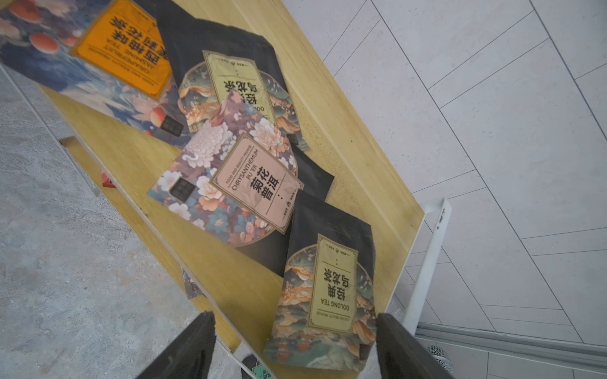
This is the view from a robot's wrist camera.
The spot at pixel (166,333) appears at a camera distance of 35.2 cm.
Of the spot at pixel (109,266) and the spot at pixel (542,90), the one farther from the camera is the spot at pixel (109,266).
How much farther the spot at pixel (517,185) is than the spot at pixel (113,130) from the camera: 24.9 cm.
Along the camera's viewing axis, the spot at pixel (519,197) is 36.2 cm out.
